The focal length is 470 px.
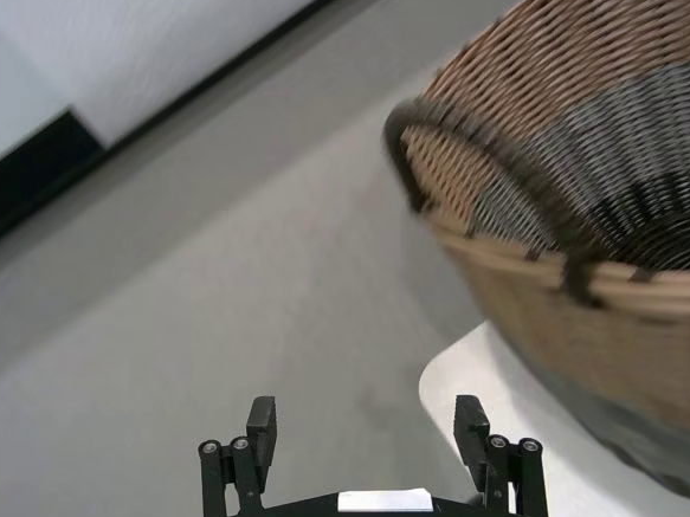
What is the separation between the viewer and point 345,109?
536 millimetres

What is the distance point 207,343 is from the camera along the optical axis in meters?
0.61

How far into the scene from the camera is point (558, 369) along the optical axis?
0.29m

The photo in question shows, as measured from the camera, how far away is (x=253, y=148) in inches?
20.49

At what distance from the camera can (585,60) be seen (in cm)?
46.3

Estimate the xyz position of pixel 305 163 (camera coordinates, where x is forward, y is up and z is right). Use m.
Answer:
(0.547, 0.111, -0.046)

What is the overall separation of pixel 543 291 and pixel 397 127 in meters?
0.10

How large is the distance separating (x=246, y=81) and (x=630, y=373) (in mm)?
432

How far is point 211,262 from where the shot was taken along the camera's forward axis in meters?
0.56

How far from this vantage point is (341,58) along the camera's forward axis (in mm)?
510

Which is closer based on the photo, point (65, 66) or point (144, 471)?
point (65, 66)

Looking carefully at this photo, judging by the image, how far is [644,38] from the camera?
43.8cm

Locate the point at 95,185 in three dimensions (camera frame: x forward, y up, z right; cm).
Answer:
(48.2, 7.7, -26.2)

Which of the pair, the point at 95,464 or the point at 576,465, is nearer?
the point at 576,465

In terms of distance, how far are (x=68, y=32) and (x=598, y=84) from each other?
500 mm

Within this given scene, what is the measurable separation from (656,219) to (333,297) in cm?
39.8

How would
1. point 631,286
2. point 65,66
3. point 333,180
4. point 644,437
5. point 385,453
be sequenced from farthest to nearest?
point 385,453 → point 333,180 → point 65,66 → point 644,437 → point 631,286
